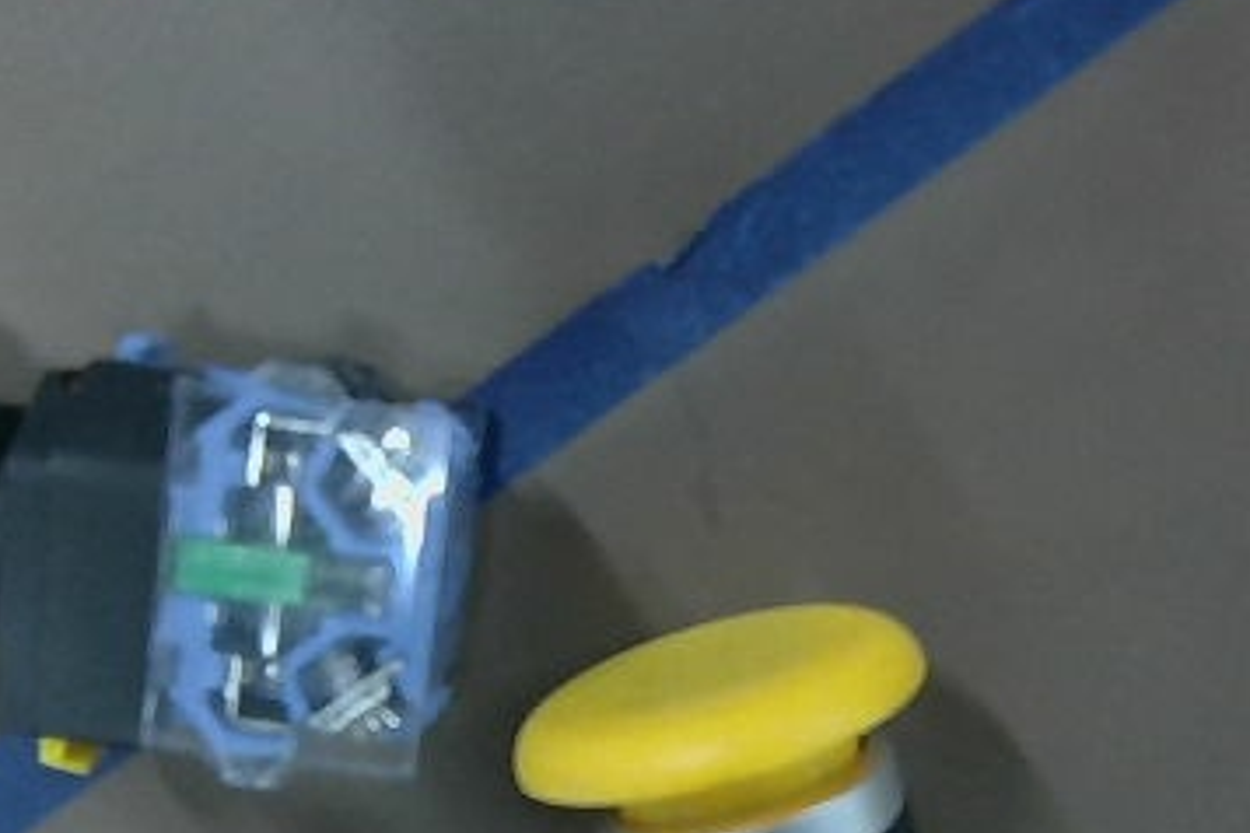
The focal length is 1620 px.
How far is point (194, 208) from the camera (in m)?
0.162
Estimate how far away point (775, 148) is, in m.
0.164
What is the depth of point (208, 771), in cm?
17.1
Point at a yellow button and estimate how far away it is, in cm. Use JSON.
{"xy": [730, 719], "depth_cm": 13.9}
